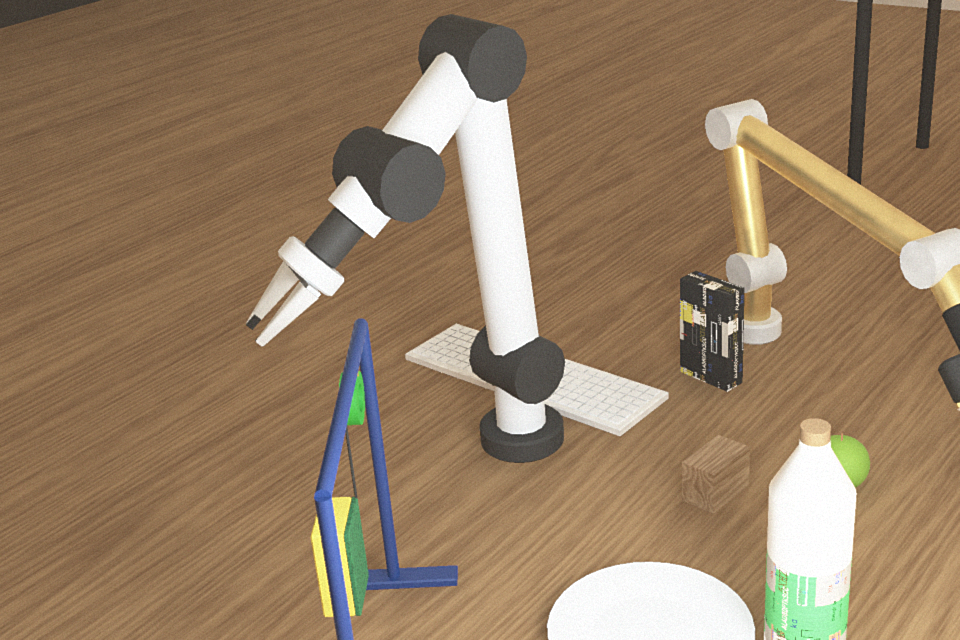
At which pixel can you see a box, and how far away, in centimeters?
(711, 330), 194.4 centimeters

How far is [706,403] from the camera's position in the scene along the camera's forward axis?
6.368 feet

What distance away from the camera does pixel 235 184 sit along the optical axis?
296.4 centimetres

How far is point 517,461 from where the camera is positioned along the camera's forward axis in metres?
1.83

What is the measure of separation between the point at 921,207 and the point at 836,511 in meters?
1.42

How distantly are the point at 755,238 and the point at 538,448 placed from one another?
52.1 cm

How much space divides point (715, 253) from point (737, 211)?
393 millimetres

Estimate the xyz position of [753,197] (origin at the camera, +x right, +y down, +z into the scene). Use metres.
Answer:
(0.434, -0.194, 2.021)

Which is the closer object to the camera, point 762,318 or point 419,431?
point 419,431

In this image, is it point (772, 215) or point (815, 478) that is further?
point (772, 215)

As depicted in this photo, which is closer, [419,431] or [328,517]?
[328,517]

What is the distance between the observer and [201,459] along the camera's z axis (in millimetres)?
1906

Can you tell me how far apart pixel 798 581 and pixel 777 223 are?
1.31m

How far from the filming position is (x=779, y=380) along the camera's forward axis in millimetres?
1986

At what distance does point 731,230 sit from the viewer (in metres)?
2.52

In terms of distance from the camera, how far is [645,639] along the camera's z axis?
1478 millimetres

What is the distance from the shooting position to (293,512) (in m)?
1.77

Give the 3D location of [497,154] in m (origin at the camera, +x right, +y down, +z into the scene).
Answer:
(0.022, -0.212, 1.630)
